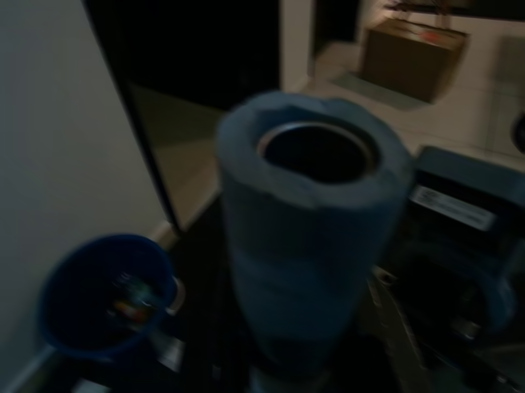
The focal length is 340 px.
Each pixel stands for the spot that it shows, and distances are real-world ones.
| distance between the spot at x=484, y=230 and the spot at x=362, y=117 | 0.110 metres |
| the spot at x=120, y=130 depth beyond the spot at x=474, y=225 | 0.581 metres |
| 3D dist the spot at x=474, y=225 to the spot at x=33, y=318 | 0.810 metres |
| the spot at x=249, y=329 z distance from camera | 0.068 metres |
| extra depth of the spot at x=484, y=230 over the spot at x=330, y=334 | 0.073 metres |
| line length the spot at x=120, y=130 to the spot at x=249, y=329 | 0.742 metres |
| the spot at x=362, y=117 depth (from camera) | 0.064 metres |
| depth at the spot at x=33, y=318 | 0.674 metres |
